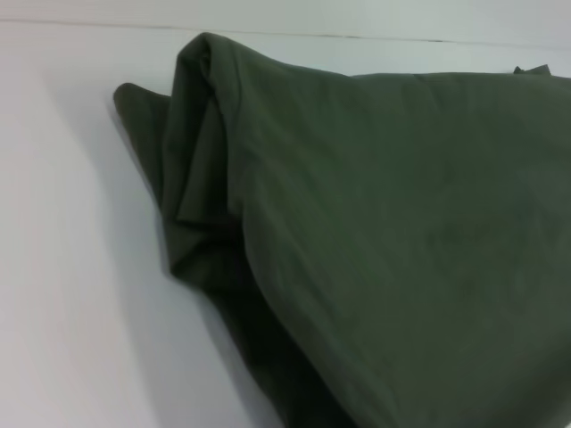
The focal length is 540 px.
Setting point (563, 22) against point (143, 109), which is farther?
point (563, 22)

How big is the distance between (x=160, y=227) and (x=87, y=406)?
9.1 cm

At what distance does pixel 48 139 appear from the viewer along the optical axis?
27.2cm

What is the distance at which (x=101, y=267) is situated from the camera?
0.238m

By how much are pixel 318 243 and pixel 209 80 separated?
10.2cm

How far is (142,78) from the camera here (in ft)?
1.077

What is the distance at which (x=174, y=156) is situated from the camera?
0.284 meters

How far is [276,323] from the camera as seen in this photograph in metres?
0.249

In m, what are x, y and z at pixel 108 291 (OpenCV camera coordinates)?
(-0.073, 0.031, 0.233)

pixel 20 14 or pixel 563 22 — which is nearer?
pixel 20 14

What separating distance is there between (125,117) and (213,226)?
0.273 feet

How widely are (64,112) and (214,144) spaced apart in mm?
82

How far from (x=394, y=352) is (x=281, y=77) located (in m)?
0.167

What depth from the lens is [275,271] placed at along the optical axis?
0.822 ft

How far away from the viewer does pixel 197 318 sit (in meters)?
0.241

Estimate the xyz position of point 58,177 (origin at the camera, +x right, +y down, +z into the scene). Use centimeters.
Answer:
(-10.5, -1.9, 26.0)

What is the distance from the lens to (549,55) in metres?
0.632

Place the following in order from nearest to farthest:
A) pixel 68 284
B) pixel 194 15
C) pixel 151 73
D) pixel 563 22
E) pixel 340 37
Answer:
1. pixel 68 284
2. pixel 151 73
3. pixel 194 15
4. pixel 340 37
5. pixel 563 22

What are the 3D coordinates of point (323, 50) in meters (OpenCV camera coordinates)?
(0.035, -0.134, 0.435)

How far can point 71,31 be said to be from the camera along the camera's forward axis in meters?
0.331

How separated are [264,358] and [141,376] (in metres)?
0.053

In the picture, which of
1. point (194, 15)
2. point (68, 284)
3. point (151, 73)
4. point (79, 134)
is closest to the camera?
point (68, 284)

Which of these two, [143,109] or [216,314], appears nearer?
[216,314]
